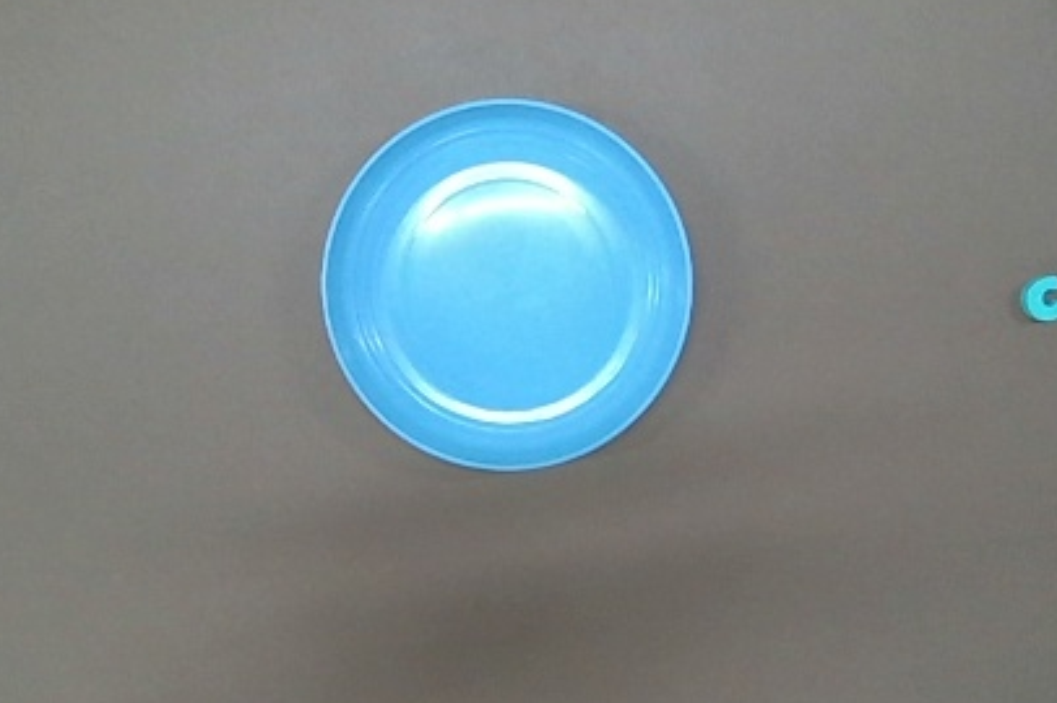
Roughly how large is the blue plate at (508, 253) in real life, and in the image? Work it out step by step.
Actual size ≈ 19.9 cm
Edges: (507, 100), (507, 469)
Apparent size = 469 − 100 = 369 px
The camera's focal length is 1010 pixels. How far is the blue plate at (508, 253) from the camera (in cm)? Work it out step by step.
Depth = focal length × actual size ÷ apparent size = 1010 × 19.9 ÷ 369 = 54.5 cm
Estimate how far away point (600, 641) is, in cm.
59.2
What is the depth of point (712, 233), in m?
0.56
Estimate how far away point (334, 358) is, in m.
0.57
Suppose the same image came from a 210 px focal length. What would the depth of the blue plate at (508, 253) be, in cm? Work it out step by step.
Depth = focal length × actual size ÷ apparent size = 210 × 19.9 ÷ 369 = 11.3 cm
